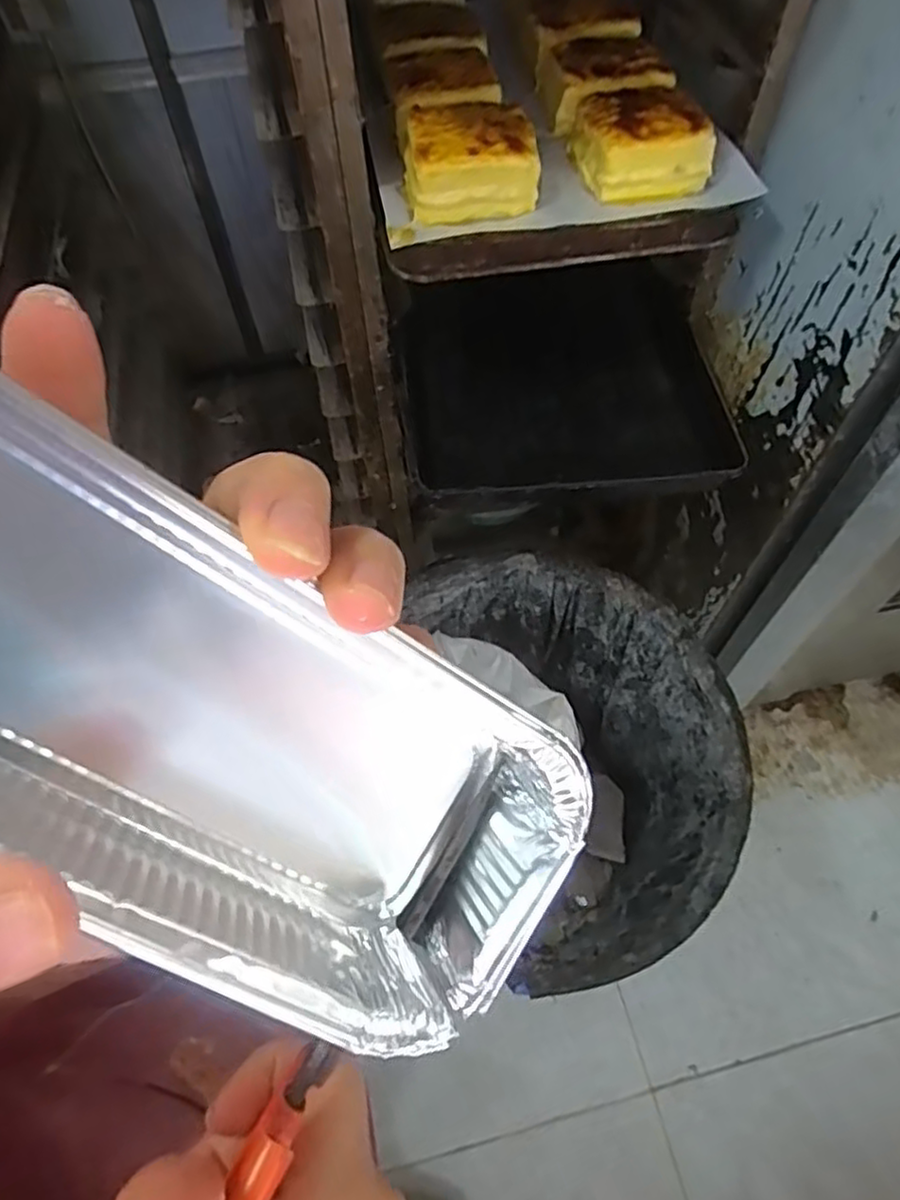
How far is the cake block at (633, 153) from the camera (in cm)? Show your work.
Edge pixels: (566, 143), (717, 143)
Real span ~ 15.9 cm
Span in pixels = 717 - 566 = 151 px
Focal length ~ 680 px
Depth = focal length * real span / span in pixels = 680 * 15.9 / 151 = 71.6 cm
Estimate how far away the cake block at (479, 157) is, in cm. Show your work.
Edge pixels: (403, 165), (541, 165)
Real span ~ 14.3 cm
Span in pixels = 541 - 403 = 138 px
Depth = focal length * real span / span in pixels = 680 * 14.3 / 138 = 70.5 cm
